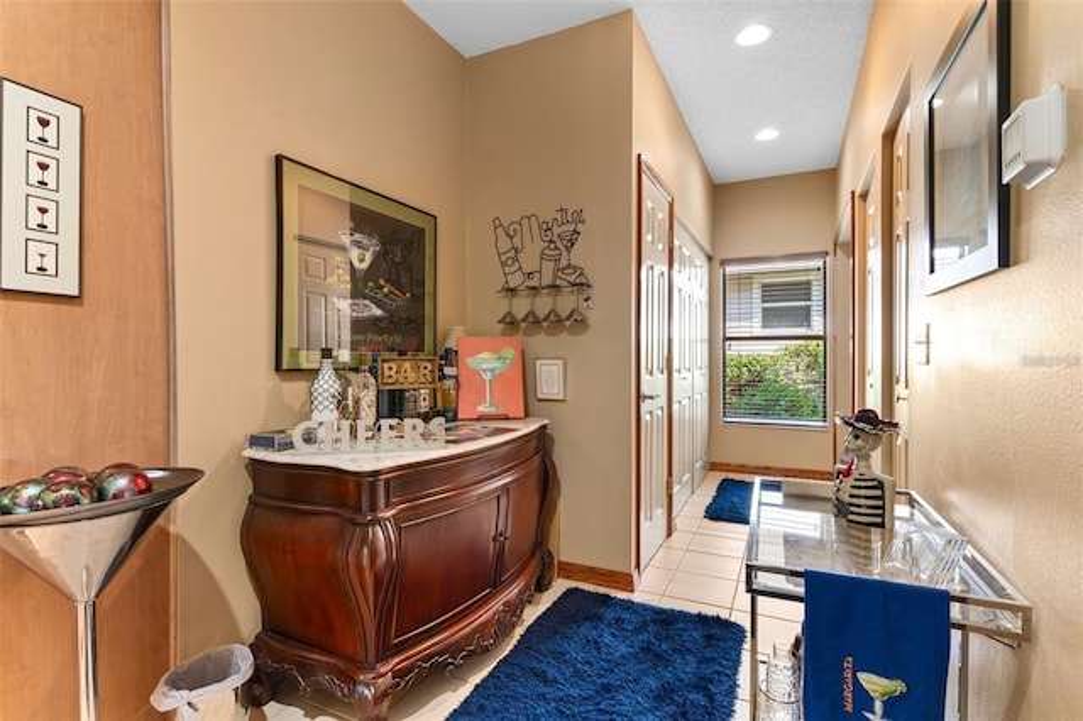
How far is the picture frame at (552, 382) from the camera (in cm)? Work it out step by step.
Endpoints: (550, 358), (550, 401)
Actual span ≈ 24.3 cm
Span in pixels = 401 − 358 = 43 px
Focal length ≈ 500 px
Distance from the camera = focal length × actual span / span in pixels = 500 × 24.3 / 43 = 282.6 cm
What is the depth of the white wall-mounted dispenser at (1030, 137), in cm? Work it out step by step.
Endpoints: (1034, 96), (1034, 186)
Actual span ≈ 14.8 cm
Span in pixels = 186 − 96 = 90 px
Distance from the camera = focal length × actual span / span in pixels = 500 × 14.8 / 90 = 82.2 cm
